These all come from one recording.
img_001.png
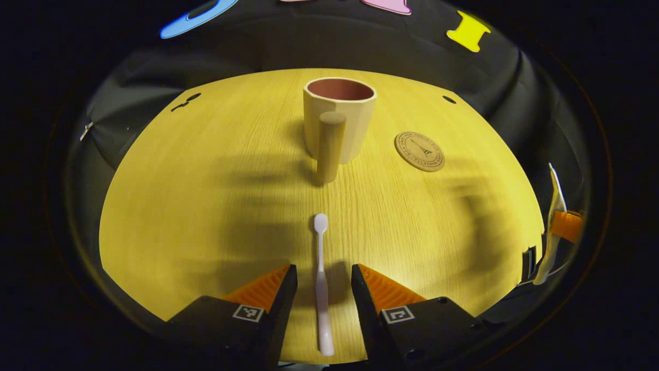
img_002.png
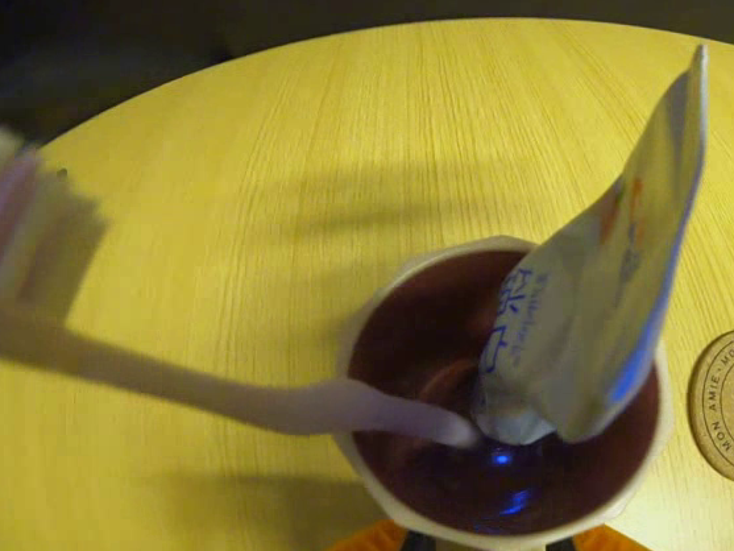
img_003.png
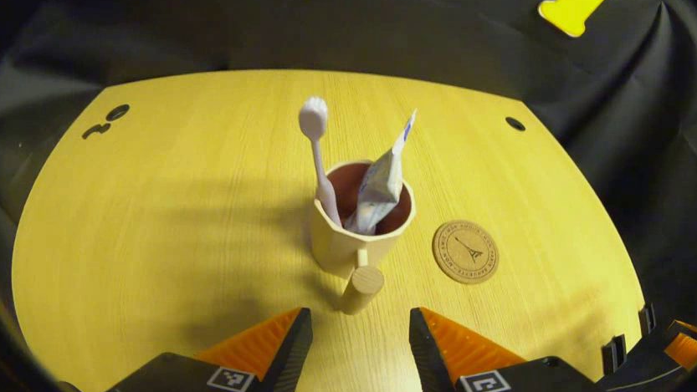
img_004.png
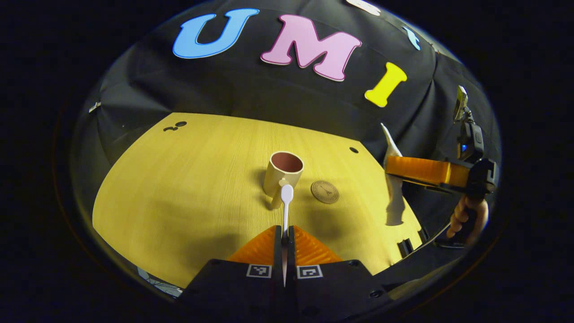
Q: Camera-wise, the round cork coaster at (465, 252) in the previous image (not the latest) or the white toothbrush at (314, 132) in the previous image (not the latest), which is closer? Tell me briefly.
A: The white toothbrush, it seems.
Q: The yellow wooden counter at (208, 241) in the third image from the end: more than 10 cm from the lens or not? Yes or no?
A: yes
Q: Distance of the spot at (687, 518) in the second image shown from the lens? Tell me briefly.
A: Around 11.8 cm.
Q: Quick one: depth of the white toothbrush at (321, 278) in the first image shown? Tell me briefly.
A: 14.0 cm, roughly.
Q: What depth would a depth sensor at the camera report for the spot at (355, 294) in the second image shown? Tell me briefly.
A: About 21.5 cm.
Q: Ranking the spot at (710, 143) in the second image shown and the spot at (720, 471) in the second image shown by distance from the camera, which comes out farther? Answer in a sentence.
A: The spot at (710, 143) in the second image shown is further away.
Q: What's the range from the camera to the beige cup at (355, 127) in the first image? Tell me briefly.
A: Depth: 16.9 cm.
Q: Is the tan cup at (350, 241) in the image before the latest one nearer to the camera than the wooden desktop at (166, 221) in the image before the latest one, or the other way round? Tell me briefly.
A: Looks like the tan cup.
